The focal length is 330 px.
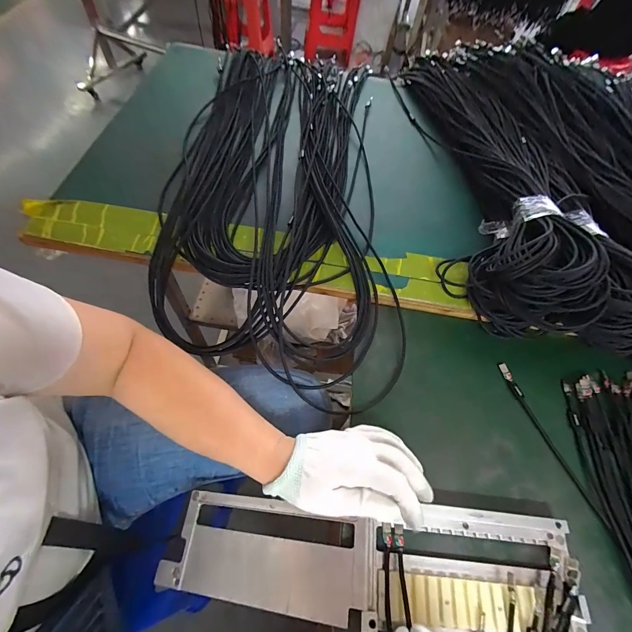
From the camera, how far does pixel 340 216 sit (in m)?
0.501

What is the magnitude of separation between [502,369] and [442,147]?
43.5 cm

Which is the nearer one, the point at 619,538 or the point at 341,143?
the point at 619,538

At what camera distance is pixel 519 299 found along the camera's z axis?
39.6cm

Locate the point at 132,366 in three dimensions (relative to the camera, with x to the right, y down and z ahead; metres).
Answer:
(-0.196, 0.054, 0.352)

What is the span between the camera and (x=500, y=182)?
1.719ft

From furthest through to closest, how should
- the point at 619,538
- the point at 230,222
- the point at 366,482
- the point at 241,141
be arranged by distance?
the point at 241,141 > the point at 230,222 > the point at 619,538 > the point at 366,482

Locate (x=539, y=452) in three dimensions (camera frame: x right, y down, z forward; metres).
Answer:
(0.255, 0.155, 0.374)

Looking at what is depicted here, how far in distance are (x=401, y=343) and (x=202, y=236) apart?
0.307 metres

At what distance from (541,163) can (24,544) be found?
788 mm

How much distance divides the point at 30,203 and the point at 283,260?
364 millimetres

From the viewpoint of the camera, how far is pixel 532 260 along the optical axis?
14.78 inches

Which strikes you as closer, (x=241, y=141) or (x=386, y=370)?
(x=386, y=370)

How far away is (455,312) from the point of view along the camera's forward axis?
447mm

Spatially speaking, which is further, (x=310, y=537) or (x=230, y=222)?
(x=230, y=222)

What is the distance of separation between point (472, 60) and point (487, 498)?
840 millimetres

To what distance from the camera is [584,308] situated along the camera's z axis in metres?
0.369

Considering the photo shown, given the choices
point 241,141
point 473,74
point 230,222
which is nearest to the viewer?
point 230,222

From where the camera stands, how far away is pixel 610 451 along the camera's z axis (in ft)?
1.230

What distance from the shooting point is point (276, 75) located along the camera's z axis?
72.3cm

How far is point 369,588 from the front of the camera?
0.948 feet

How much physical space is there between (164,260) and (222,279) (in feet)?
0.296

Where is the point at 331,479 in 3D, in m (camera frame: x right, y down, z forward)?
(0.013, 0.140, 0.283)
